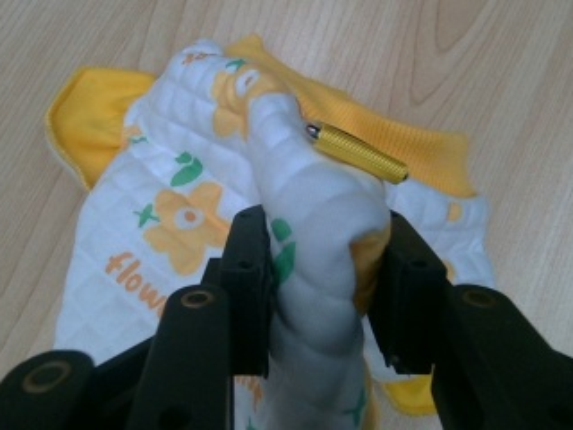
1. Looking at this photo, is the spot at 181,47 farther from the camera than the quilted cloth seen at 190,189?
yes
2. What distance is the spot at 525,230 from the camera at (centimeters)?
Roughly 17.0 centimeters from the viewpoint.
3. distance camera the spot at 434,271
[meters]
That's 0.074 meters.
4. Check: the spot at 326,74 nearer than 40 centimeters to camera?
yes
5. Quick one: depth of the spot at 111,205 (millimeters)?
Estimated at 121 millimeters.
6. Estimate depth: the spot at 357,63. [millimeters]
The camera is 177 millimeters from the spot at 357,63.
